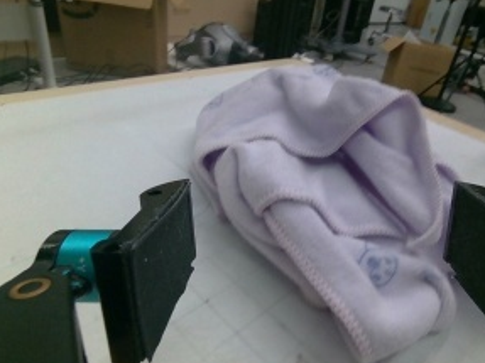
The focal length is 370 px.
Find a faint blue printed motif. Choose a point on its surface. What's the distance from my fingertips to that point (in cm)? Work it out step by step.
Where the fingertips would meet: pixel (315, 209), depth ≈ 11.4 cm
Faint blue printed motif: pixel (377, 262), depth ≈ 18.1 cm
Forward = object depth - fingertip depth = 18.1 - 11.4 = 6.7 cm
Right of the fingertips ≈ 3.7 cm
Down from the fingertips ≈ 3.1 cm
Distance = √(forward² + right² + down²) = √(6.7² + 3.7² + 3.1²) = 8.3 cm
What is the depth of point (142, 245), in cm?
7.0
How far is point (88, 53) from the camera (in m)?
2.06
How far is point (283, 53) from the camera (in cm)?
149.4
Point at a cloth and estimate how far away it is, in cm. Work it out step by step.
Pixel: (320, 173)
Edge pixels: (274, 264), (425, 123)
Apparent span = √((425 - 274)² + (264 - 123)²) = 207 px
True span ≈ 11.9 cm
Depth = focal length × true span / apparent span = 370 × 11.9 / 207 = 21.3 cm
